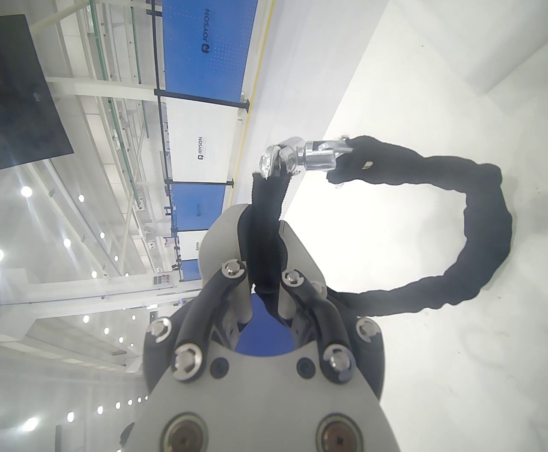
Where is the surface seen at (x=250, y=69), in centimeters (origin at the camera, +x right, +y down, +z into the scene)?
(-20.8, -217.1, 275.0)

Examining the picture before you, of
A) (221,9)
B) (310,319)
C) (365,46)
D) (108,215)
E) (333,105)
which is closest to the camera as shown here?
(310,319)

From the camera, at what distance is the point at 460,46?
191 millimetres

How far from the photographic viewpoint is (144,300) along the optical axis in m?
4.15

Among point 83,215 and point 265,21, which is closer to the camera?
point 265,21

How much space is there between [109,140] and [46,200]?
166.4 cm

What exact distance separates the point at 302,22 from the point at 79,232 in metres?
5.83

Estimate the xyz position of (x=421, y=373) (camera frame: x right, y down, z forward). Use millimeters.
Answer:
(203, 190, 248)

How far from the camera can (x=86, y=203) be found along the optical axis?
189.26 inches

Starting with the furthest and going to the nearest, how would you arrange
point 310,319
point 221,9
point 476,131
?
1. point 221,9
2. point 476,131
3. point 310,319

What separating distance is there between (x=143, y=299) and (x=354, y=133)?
4.93 meters

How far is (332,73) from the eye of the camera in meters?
1.33

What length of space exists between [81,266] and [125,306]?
177.9cm

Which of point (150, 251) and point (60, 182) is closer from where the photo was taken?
point (60, 182)

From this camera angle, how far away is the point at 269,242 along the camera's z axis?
114 mm

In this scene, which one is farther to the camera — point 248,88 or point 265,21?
point 248,88

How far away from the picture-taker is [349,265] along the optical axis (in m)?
0.37

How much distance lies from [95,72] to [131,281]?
3.93 m

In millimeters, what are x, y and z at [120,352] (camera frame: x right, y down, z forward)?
(-4292, 3708, 5785)

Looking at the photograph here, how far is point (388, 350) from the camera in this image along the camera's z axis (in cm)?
29.8

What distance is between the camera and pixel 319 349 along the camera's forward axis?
65 millimetres

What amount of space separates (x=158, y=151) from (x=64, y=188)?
1.97 m

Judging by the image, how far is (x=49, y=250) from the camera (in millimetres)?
3724
